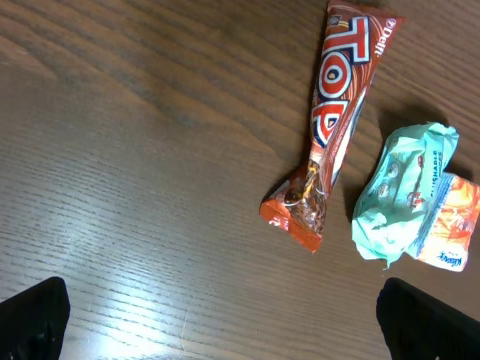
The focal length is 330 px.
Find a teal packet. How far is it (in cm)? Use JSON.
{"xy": [396, 199], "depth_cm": 24.6}
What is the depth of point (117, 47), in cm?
21.7
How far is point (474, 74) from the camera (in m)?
0.269
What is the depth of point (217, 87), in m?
0.234
